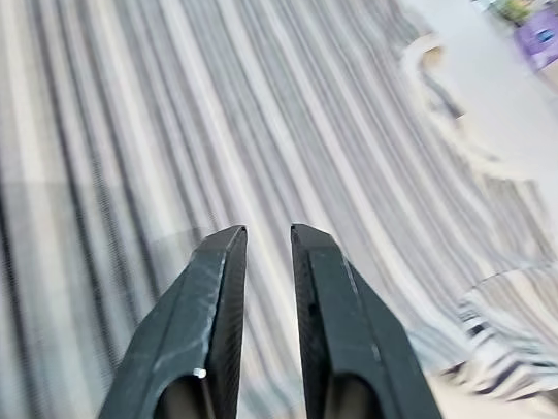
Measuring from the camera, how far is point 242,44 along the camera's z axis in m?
0.209

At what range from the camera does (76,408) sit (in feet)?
0.312

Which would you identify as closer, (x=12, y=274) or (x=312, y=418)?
(x=312, y=418)

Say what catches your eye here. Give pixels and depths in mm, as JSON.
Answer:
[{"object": "fabric", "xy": [100, 102], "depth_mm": 145}]

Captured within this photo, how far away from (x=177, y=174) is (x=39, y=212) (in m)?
0.055

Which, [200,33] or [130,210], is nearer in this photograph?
[130,210]

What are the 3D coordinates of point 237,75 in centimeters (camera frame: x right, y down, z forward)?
(-2.5, -8.2, 19.4)

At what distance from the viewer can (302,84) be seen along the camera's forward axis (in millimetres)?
220

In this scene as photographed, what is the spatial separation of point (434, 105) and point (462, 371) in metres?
0.229

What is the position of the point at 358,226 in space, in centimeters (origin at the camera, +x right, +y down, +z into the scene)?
(4.7, 1.0, 18.7)

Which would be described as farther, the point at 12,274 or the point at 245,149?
the point at 245,149

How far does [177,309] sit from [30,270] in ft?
0.254

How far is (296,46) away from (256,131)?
97 mm

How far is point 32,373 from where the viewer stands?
0.094 meters

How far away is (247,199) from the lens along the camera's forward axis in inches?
6.24

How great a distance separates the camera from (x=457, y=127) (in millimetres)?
301

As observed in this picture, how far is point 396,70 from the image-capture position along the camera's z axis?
292 mm

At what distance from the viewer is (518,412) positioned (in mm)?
175
